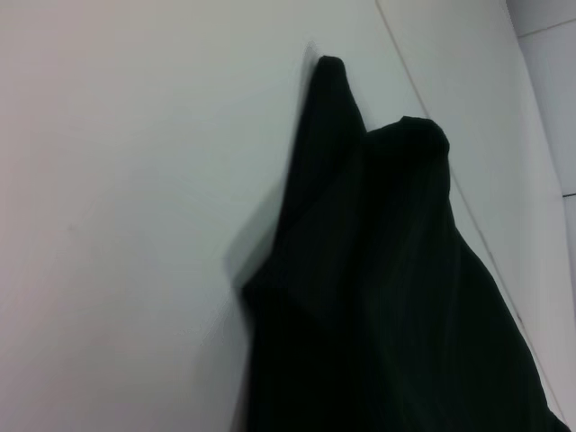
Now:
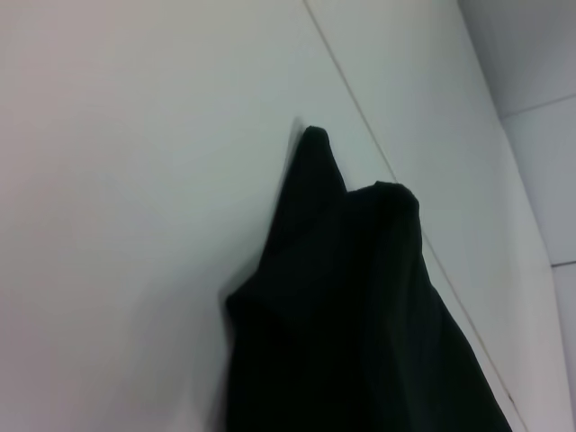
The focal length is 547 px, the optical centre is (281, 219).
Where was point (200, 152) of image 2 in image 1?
out of view
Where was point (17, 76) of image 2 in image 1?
out of view
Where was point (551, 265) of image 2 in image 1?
[562, 195]
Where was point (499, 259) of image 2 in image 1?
[512, 180]
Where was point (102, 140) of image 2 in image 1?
out of view
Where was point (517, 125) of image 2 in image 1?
[534, 45]
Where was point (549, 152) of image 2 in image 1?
[566, 75]
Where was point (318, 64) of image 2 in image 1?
out of view
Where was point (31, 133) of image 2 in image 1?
out of view
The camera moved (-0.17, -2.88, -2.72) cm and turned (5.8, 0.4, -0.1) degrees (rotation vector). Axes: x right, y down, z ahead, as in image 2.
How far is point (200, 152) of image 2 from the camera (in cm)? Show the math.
Same point in image 1: out of view, so can't triangulate
Estimated depth ~ 20.8 cm
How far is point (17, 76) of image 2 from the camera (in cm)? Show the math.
Same point in image 1: out of view, so can't triangulate
Estimated depth ~ 14.6 cm
